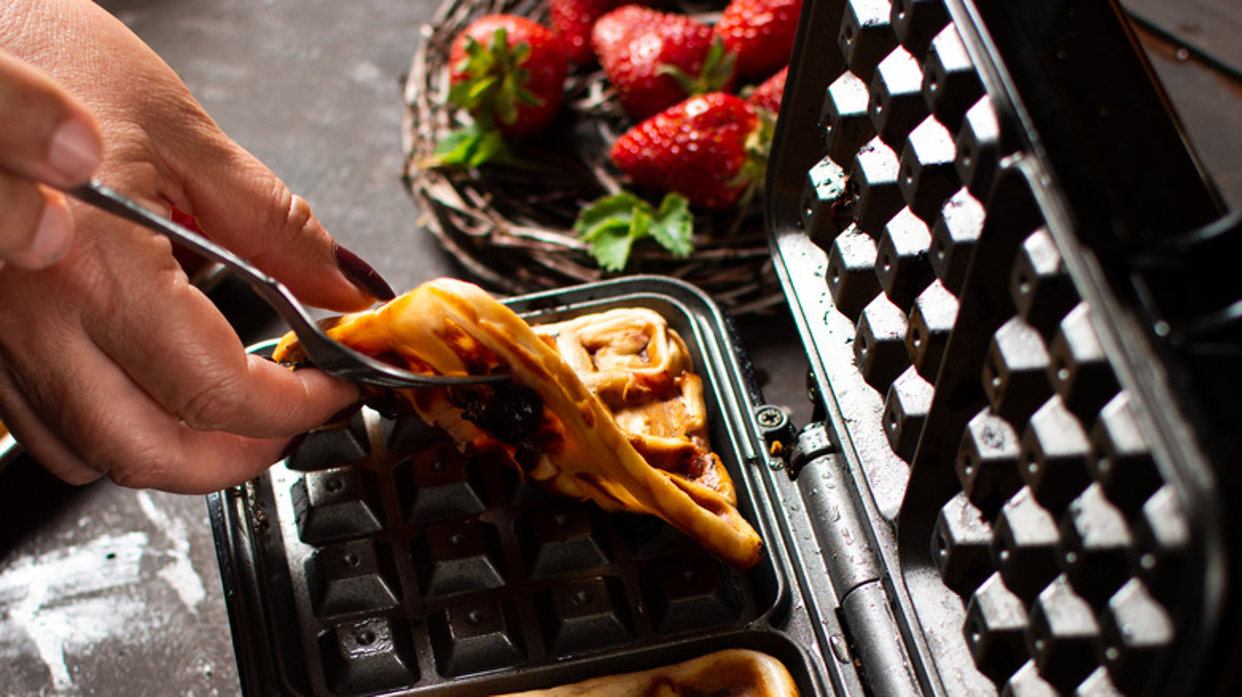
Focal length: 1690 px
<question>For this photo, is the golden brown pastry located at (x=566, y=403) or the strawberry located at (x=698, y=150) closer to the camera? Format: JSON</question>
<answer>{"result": "golden brown pastry"}</answer>
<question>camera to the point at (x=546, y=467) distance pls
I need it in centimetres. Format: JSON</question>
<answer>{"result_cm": 34.2}</answer>
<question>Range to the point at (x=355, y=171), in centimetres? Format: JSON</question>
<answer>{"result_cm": 56.1}</answer>
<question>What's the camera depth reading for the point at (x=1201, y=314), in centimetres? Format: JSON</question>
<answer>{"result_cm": 24.6}</answer>
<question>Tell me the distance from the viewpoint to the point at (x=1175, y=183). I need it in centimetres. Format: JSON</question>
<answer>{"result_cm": 26.6}</answer>
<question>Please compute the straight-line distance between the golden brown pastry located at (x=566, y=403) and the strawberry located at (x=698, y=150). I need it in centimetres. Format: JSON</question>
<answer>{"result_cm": 15.8}</answer>
